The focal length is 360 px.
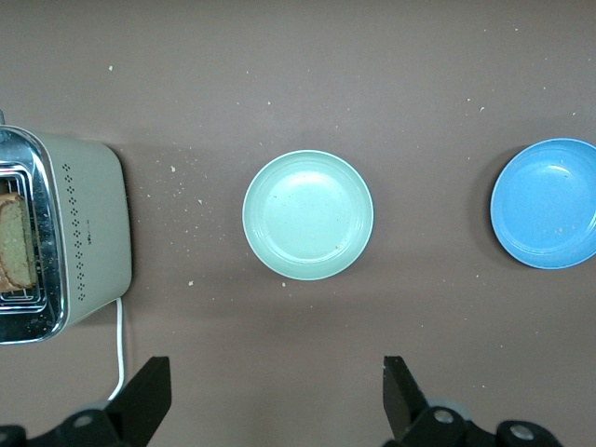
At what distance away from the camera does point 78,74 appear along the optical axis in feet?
1.801

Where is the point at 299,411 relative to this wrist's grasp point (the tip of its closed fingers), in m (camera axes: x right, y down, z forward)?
(0.008, 0.251, 0.448)

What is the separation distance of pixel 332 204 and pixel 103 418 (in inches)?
18.82

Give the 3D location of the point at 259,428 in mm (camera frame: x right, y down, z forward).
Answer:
(-72, 347, 618)

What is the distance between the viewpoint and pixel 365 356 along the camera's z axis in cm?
59.9

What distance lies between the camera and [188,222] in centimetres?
57.5

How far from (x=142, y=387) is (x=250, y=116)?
0.486m

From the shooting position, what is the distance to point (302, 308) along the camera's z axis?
59.0cm

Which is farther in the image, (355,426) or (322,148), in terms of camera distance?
(355,426)

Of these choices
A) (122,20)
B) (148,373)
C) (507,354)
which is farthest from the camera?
(507,354)

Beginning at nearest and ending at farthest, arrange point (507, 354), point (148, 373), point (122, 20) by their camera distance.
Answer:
1. point (148, 373)
2. point (122, 20)
3. point (507, 354)

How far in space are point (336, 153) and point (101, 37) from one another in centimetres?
39.7

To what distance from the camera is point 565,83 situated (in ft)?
1.777

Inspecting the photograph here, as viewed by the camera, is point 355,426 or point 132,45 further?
point 355,426

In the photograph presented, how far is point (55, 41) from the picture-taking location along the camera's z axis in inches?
21.40

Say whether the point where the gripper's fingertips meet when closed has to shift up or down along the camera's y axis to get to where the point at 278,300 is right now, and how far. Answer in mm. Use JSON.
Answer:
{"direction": "down", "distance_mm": 56}

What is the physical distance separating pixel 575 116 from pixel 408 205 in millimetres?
286

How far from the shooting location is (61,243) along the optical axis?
0.408m

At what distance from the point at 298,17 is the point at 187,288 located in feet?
1.491

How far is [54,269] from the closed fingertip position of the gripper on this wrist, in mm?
363

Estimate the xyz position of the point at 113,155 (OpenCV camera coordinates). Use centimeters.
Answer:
(-28.5, -11.0, 54.4)

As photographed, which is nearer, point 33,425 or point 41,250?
point 41,250

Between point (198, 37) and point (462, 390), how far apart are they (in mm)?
708

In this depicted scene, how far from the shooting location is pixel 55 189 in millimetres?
401

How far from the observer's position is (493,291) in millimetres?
582

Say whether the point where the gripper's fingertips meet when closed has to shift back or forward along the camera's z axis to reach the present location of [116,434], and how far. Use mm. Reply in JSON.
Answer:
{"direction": "back", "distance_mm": 60}

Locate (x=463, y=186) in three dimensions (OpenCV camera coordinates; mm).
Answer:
(254, -64, 562)
